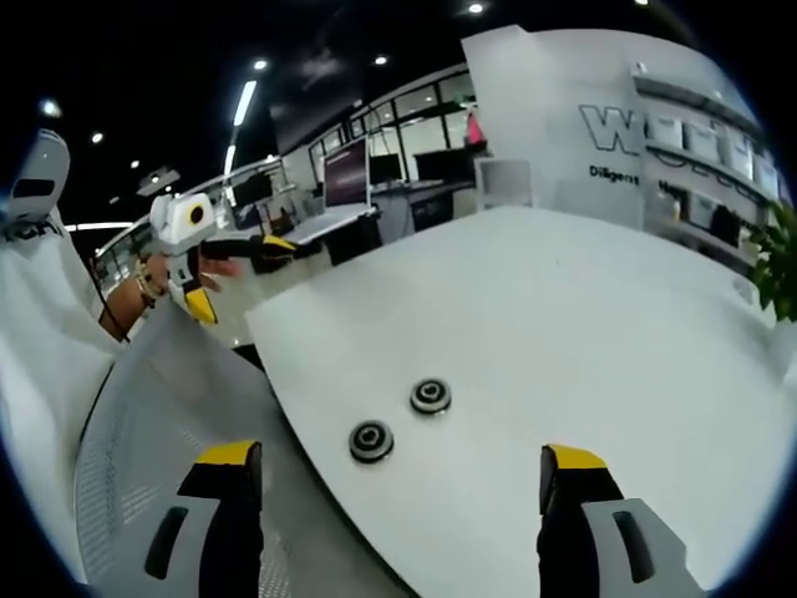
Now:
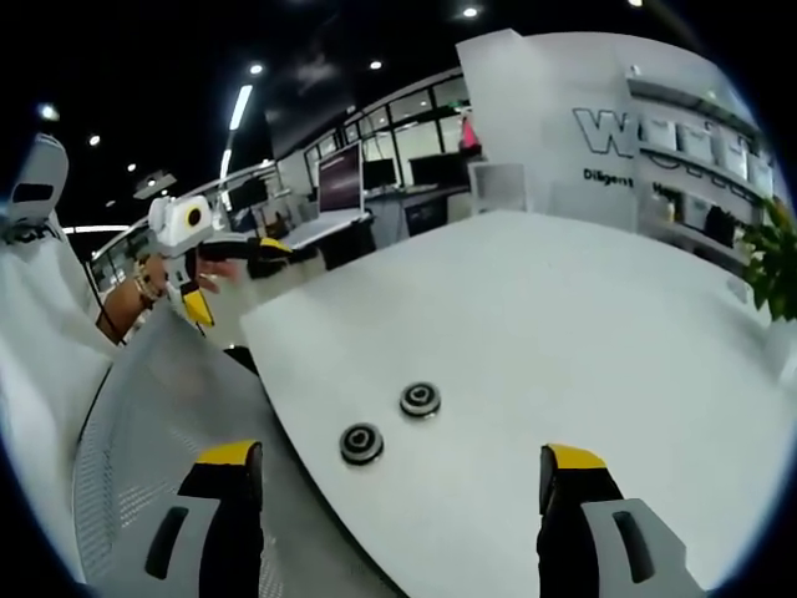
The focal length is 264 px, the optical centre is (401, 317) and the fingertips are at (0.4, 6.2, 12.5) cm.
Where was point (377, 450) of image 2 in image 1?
[387, 448]
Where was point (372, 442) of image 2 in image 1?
[383, 440]
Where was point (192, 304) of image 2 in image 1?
[195, 302]
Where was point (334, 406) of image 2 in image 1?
[341, 403]
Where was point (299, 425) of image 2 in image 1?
[307, 422]
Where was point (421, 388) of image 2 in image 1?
[432, 384]
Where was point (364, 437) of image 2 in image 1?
[374, 435]
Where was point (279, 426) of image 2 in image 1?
[286, 423]
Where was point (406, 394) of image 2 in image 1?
[416, 390]
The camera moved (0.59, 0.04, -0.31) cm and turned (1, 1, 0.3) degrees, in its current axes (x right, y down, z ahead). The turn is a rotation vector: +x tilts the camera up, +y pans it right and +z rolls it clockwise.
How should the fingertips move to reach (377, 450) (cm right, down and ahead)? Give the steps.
Same point in image 1: (387, 448)
Lens distortion: small
Corrected for the turn = (387, 448) rotated by (-1, -1, -0.3) degrees = (383, 454)
Disparity in x = 383 − 377 = 6 px, too small to triangulate
Depth ≈ 22.2 cm
Right of the camera ≈ -2.2 cm
Down from the camera ≈ 12.4 cm
Offset = (right, down, depth) − fingertips = (-2.2, 12.4, 22.2) − (0.4, 6.2, 12.5) = (-2.6, 6.2, 9.7) cm
Between the fingers? no
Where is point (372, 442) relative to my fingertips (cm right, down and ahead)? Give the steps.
Same point in image 1: (383, 440)
Lens distortion: small
Corrected for the turn = (383, 440) rotated by (-1, -1, -0.3) degrees = (379, 446)
Disparity in x = 379 − 372 = 7 px, too small to triangulate
Depth ≈ 22.6 cm
Right of the camera ≈ -2.7 cm
Down from the camera ≈ 11.7 cm
Offset = (right, down, depth) − fingertips = (-2.7, 11.7, 22.6) − (0.4, 6.2, 12.5) = (-3.1, 5.5, 10.1) cm
Between the fingers? no
